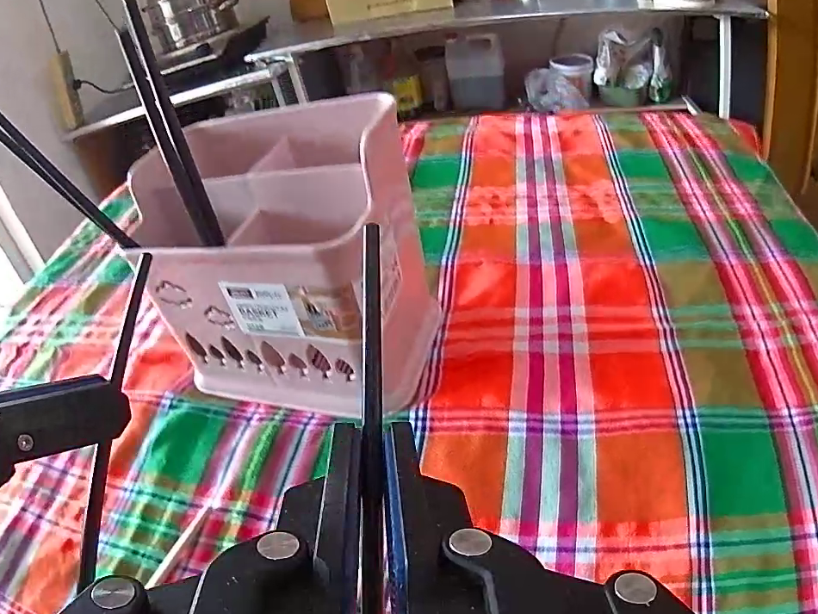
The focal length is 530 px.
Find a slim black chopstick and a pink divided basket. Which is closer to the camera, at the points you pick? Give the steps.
Slim black chopstick: pixel (137, 49), depth ≈ 14.6 cm
Pink divided basket: pixel (266, 313), depth ≈ 25.6 cm
Comparison: 14.6 < 25.6
Answer: slim black chopstick
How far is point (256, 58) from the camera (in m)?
1.122
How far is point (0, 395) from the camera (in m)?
0.140
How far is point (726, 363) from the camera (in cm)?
23.5
